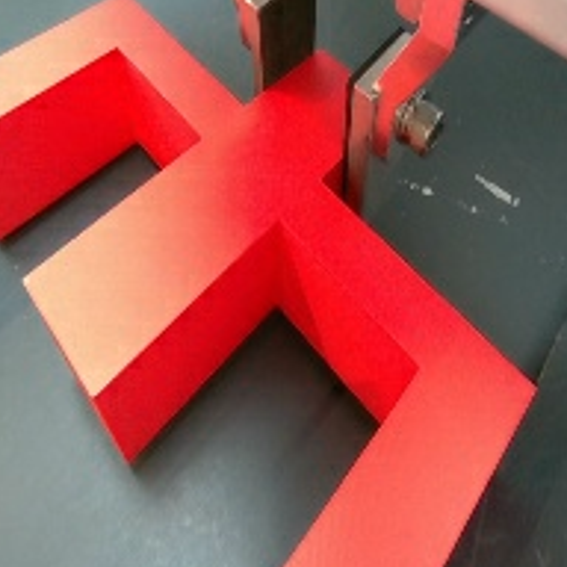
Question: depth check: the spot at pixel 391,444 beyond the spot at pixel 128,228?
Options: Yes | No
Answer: No

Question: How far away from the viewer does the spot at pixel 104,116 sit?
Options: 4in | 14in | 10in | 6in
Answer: 6in

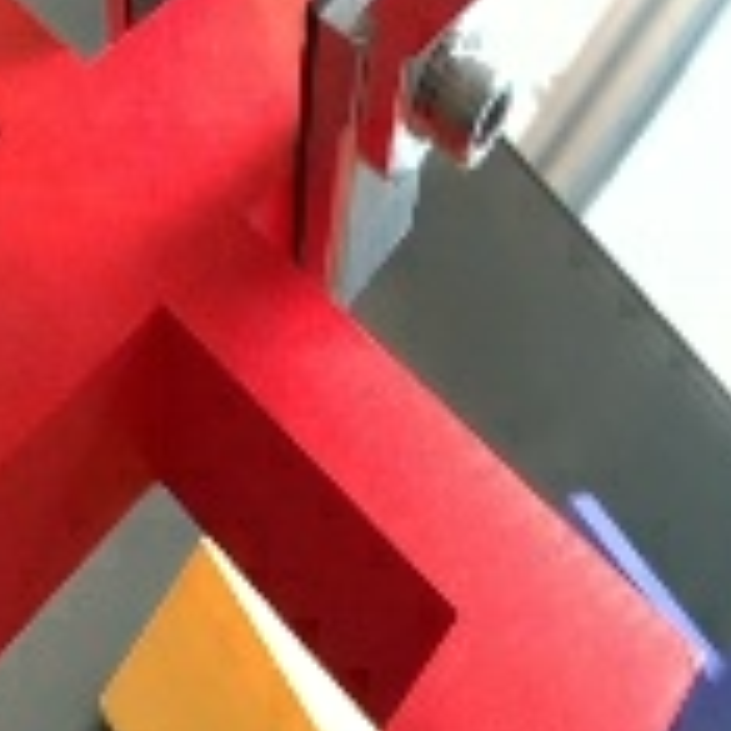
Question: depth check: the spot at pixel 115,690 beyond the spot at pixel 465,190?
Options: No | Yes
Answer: No

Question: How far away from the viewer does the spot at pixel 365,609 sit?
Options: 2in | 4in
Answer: 4in

